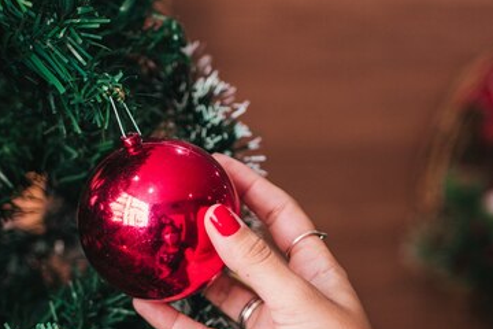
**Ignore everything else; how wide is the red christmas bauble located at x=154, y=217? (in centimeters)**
~7.7cm

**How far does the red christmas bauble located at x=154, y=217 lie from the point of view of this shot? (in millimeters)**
~585mm

